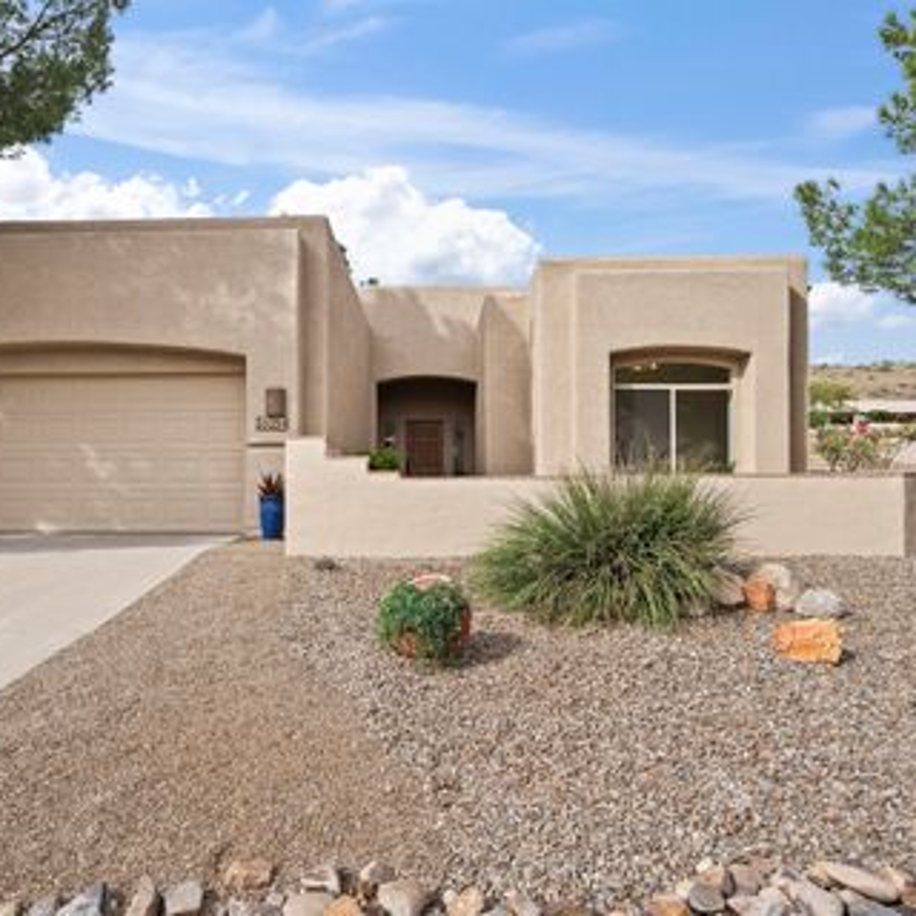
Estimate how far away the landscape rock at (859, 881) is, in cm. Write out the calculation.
Edges: (816, 864), (901, 896)
True size ≈ 41.3 cm
Apparent size = √((901 − 816)² + (896 − 864)²) = 91 px
Focal length ≈ 790 px
Depth = focal length × true size / apparent size = 790 × 41.3 / 91 = 358.5 cm
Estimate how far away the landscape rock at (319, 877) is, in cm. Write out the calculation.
Edges: (299, 878), (344, 878)
True size ≈ 19.9 cm
Apparent size = 344 − 299 = 45 px
Depth = focal length × true size / apparent size = 790 × 19.9 / 45 = 349.4 cm
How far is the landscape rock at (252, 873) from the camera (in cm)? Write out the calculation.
Edges: (222, 875), (275, 873)
True size ≈ 24.3 cm
Apparent size = √((275 − 222)² + (875 − 873)²) = 53 px
Depth = focal length × true size / apparent size = 790 × 24.3 / 53 = 362.2 cm
